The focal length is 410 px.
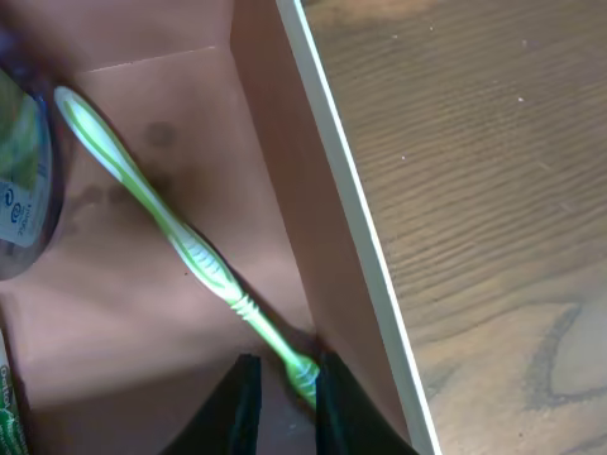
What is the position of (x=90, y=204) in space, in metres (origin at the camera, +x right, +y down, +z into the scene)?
(-0.095, -0.010, 0.176)

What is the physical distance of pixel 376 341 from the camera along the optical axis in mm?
119

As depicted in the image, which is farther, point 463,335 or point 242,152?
point 463,335

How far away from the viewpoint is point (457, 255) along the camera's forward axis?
0.717 ft

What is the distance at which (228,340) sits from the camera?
184 mm

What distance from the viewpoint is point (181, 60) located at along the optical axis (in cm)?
19.2

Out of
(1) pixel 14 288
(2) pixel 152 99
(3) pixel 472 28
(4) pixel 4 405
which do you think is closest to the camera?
(4) pixel 4 405

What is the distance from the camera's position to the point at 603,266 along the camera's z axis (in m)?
0.240

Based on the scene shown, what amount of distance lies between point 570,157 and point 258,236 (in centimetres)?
18.6

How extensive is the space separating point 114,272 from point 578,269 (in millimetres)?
243

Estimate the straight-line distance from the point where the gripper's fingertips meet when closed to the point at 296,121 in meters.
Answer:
0.076

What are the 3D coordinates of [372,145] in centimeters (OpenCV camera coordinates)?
(3.5, -4.2, 21.4)

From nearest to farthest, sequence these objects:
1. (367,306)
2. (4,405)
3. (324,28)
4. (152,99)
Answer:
(367,306), (4,405), (152,99), (324,28)

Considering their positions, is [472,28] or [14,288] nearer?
[14,288]

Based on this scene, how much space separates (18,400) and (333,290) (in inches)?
5.42

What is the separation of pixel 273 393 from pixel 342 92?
0.151 meters

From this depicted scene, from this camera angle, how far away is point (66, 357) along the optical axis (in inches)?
6.58

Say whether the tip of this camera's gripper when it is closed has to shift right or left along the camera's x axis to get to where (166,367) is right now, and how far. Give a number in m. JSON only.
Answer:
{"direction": "left", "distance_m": 0.054}

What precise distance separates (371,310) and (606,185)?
0.209 meters

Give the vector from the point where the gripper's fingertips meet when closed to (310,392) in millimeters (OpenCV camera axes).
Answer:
(10, 41, 92)

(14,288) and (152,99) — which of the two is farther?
(152,99)

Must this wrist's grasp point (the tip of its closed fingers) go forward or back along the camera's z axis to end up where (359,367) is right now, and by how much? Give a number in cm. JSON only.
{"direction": "forward", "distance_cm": 4.9}

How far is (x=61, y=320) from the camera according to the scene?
0.168 meters

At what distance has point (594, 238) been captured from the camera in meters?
0.240

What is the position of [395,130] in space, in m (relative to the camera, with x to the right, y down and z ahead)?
(0.047, -0.050, 0.217)

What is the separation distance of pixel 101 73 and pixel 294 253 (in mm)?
122

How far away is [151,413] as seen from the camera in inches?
6.82
